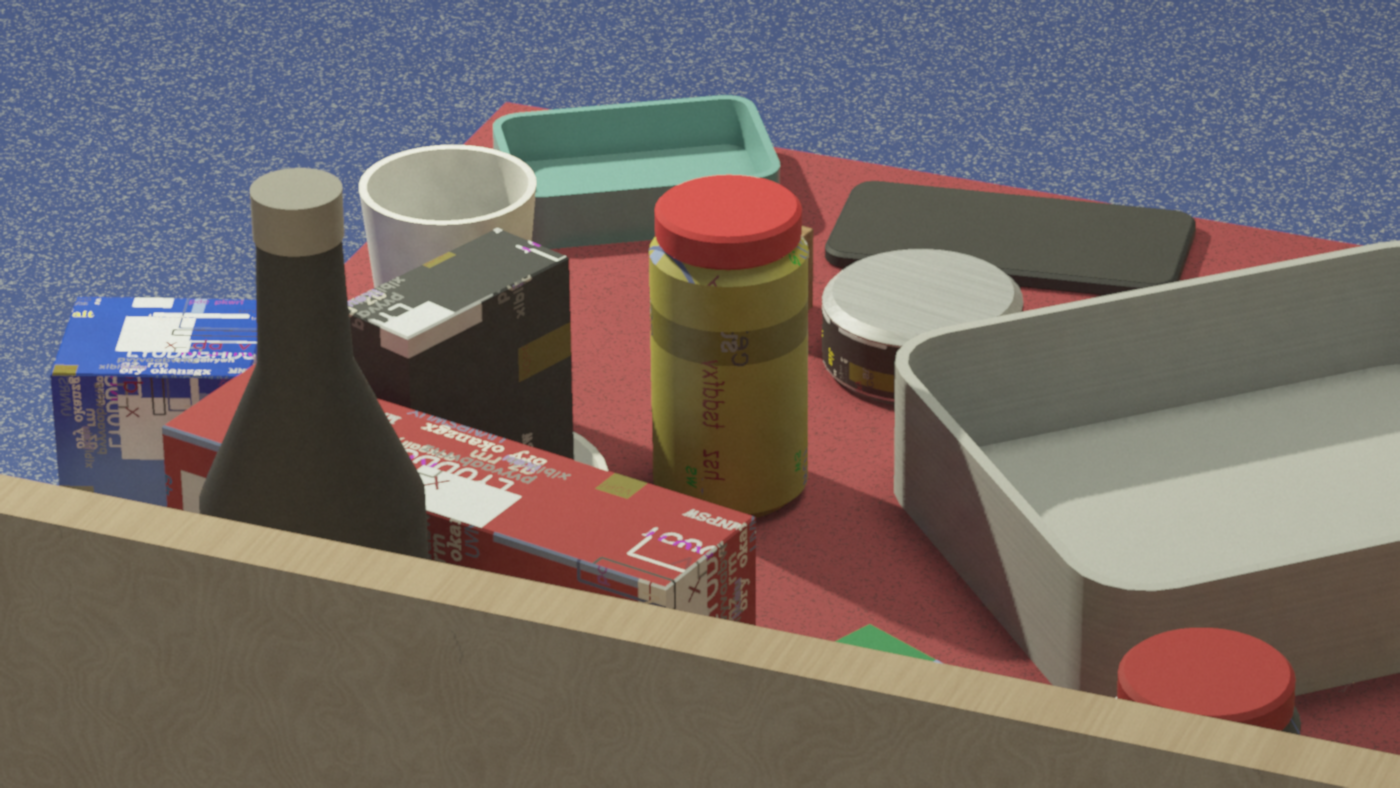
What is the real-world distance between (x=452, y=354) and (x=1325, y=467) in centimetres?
42.1

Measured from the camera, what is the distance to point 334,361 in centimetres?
167.2

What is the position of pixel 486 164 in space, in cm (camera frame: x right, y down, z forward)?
(-8.8, -9.5, 211.3)

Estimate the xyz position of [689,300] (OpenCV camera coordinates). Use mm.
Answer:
(-4, -37, 2011)

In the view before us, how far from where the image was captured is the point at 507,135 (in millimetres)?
2333

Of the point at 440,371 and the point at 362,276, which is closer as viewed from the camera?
the point at 440,371

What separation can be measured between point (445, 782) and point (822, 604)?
546 millimetres

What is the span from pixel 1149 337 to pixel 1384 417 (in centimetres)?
10.5

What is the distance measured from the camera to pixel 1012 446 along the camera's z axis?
2.107m

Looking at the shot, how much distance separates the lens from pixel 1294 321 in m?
2.137

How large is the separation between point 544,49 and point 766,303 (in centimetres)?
245.3

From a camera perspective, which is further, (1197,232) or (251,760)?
(1197,232)

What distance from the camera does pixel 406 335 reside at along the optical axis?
72.13 inches

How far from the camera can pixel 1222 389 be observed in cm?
213.9

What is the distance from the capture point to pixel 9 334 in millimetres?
3993

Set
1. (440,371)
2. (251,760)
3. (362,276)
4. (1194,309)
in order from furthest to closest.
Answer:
(362,276)
(1194,309)
(440,371)
(251,760)

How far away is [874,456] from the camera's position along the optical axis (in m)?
2.107
